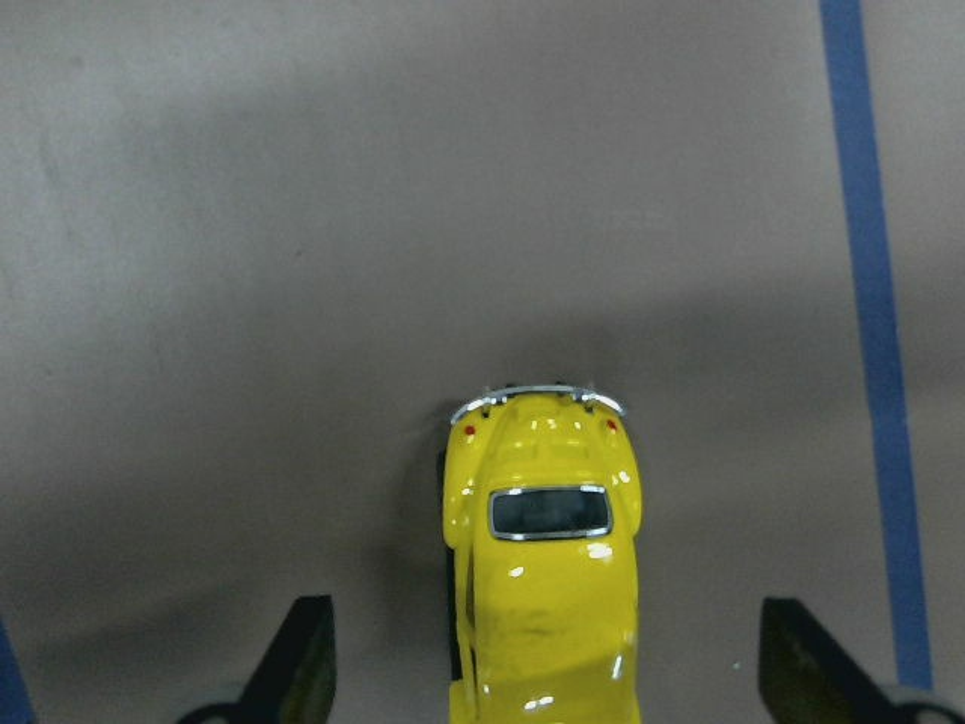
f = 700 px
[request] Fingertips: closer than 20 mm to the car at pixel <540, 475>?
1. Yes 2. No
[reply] 2. No
